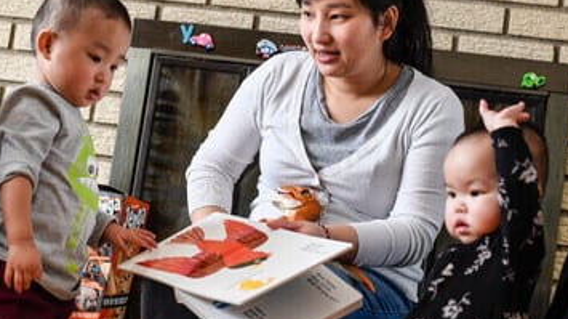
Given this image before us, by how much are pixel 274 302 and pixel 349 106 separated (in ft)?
1.44

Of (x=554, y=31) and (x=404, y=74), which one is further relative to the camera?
(x=554, y=31)

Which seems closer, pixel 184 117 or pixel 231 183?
pixel 231 183

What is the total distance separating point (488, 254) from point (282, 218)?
1.21ft

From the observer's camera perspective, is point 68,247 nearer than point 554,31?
Yes

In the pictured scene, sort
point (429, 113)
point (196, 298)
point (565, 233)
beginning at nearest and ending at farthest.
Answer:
point (196, 298) → point (429, 113) → point (565, 233)

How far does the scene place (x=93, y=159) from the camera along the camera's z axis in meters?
1.60

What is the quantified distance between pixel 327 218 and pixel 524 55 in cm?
133

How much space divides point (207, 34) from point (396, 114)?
119 cm

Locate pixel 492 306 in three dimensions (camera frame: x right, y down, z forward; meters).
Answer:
(0.25, 0.17, 1.17)

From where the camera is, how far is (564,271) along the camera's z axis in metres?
1.26

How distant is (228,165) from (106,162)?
1047 millimetres

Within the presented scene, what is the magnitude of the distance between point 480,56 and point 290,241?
147 cm

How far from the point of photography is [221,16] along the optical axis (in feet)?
9.03

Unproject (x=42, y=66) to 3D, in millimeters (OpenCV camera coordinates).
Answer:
(-383, -147, 1544)

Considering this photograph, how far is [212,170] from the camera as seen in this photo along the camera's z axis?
169cm

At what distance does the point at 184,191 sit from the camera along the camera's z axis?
2.66 meters

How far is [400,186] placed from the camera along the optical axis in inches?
62.1

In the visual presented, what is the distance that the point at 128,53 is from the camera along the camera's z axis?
8.85 ft

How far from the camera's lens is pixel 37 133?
1454 mm

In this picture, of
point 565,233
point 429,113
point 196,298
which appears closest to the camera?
point 196,298

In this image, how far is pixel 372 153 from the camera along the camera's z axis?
5.16 feet

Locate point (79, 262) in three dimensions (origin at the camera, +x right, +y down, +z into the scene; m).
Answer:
(-0.32, 0.16, 1.51)
